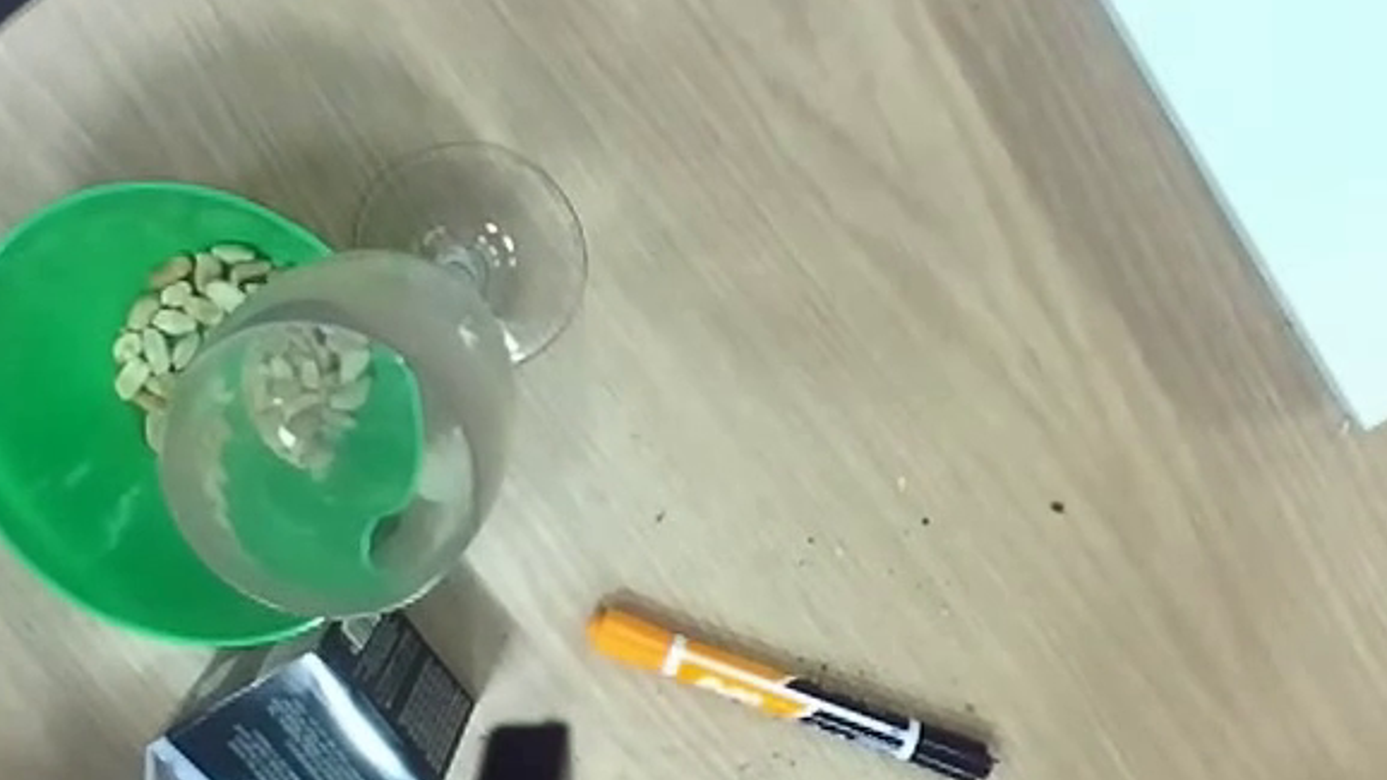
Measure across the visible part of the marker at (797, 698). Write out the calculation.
Actual size ≈ 15.8 cm
Opposite edges: (589, 624), (989, 767)
Size in pixels = √((989 - 589)² + (767 - 624)²) = 425 px
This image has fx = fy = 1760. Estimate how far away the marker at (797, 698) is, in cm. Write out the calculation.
Depth = focal length · actual size / size in pixels = 1760 · 15.8 / 425 = 65.4 cm
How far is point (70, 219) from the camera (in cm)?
55.4
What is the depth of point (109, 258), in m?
0.593
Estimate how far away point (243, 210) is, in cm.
55.2
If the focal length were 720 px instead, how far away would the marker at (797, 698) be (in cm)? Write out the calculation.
Depth = focal length · actual size / size in pixels = 720 · 15.8 / 425 = 26.8 cm
